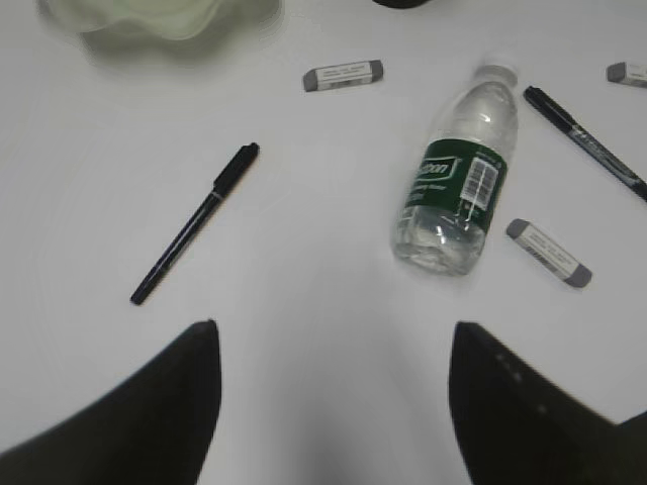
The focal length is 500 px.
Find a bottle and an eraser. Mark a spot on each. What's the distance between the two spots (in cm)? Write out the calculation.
Bottle: pixel (443, 222), depth ≈ 31.9 cm
Eraser: pixel (369, 71), depth ≈ 39.9 cm
Gap across the image ≈ 12.8 cm
Depth gap = 39.9 − 31.9 = 8.0 cm
Straight-line distance = √(gap across the image² + depth gap²) = √(12.8² + 8.0²) = 15.1 cm
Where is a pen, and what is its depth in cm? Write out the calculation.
Position in the image: (237, 167)
Edge pixels: (131, 301), (256, 143)
Size in the image = √((256 − 131)² + (301 − 143)²) = 201 px
Actual size ≈ 14.2 cm
Distance = focal length × actual size / size in the image = 500 × 14.2 / 201 = 35.3 cm
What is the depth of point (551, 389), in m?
0.088
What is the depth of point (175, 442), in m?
0.091
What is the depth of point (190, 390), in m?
0.098
